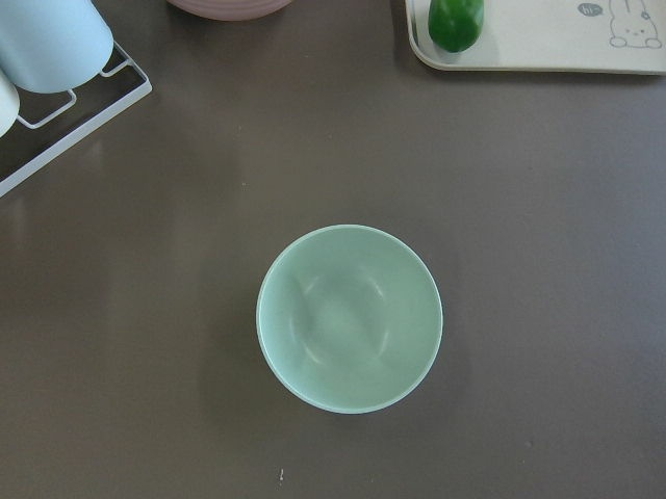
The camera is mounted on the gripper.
What depth does the camera see point (519, 395) at, in mm? 404 mm, roughly.
What depth does the camera see the bowl at (350, 318) at, in mm? 398 mm, roughly.
What depth does the camera see point (537, 140) at, in mm? 461 mm, roughly.
What depth does the camera see point (267, 63) at, in mm? 443 mm, roughly.
What depth does the camera see point (540, 363) at, in mm? 412 mm, roughly.
What depth does the camera see point (460, 113) at, in mm? 457 mm, roughly.
